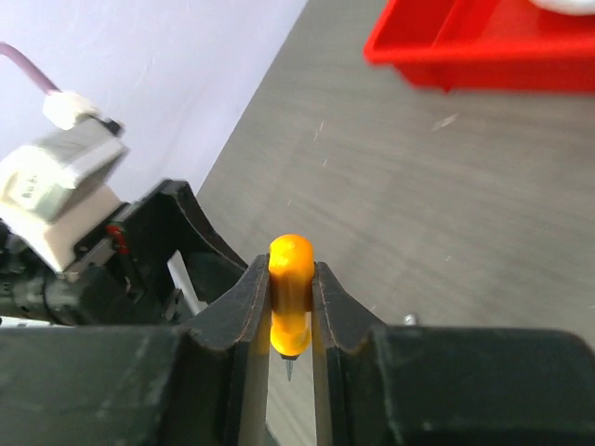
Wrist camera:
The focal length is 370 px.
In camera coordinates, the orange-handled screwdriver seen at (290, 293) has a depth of 0.12 m.
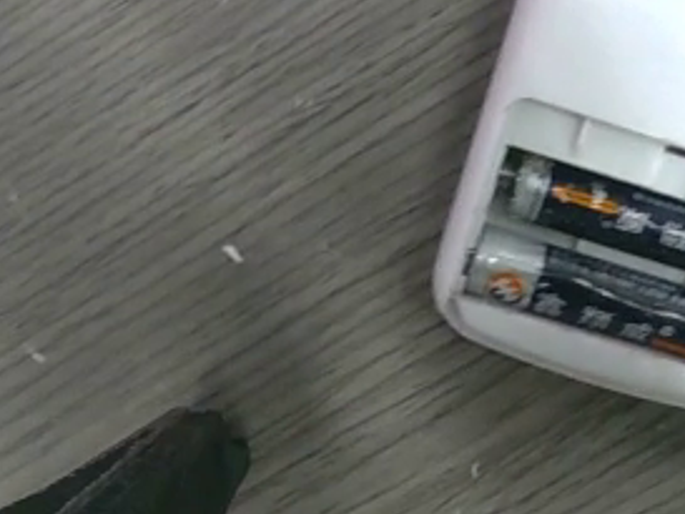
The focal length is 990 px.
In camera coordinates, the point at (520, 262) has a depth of 0.13 m.
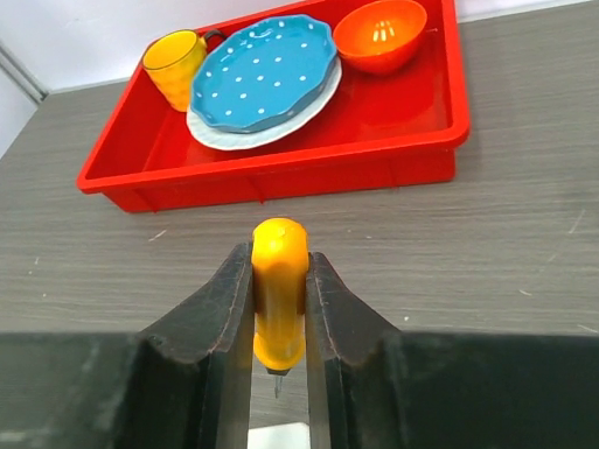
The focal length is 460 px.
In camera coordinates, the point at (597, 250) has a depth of 0.37 m.
